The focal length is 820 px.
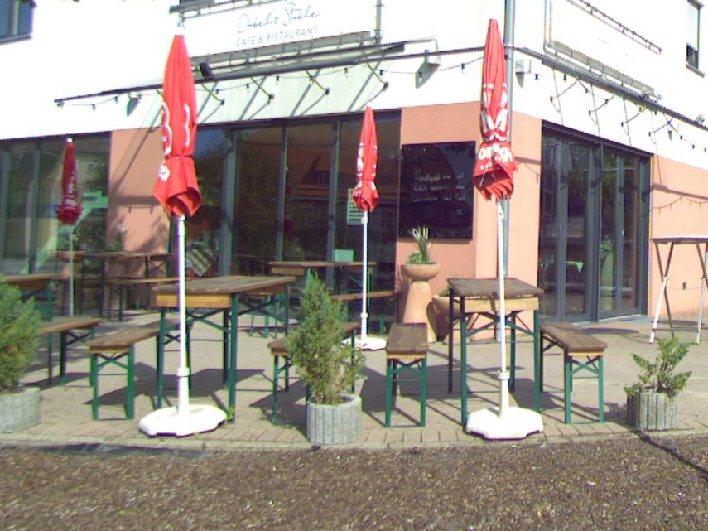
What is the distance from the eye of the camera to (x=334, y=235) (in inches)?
400

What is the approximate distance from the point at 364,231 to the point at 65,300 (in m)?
6.49

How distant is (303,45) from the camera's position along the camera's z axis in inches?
406

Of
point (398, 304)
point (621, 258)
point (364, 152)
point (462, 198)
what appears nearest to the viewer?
point (364, 152)

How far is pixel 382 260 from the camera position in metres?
9.94

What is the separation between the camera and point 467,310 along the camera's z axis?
481 centimetres

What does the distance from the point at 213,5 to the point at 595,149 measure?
5.51 m

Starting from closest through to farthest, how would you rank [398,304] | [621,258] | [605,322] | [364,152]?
1. [364,152]
2. [398,304]
3. [605,322]
4. [621,258]

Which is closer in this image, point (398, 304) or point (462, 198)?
point (462, 198)

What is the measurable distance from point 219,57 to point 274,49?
3.32 feet

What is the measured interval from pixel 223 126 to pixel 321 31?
2206 mm

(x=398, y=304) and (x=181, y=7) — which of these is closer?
(x=398, y=304)

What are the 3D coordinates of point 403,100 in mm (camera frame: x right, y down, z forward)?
(559, -1790, 9261)

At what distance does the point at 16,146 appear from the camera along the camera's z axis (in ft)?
48.4

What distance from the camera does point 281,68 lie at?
30.0ft

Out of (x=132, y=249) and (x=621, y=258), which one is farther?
(x=132, y=249)

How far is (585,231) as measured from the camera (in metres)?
10.9

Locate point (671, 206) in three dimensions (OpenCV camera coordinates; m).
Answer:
(5.12, -0.90, 12.66)

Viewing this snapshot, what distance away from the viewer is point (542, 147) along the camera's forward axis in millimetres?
9459

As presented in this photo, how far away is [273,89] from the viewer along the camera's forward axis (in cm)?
1067

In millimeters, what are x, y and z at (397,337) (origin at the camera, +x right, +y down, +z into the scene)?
(476, 724, 8738)

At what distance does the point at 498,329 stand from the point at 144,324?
4175 mm

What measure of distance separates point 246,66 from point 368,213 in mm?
3504
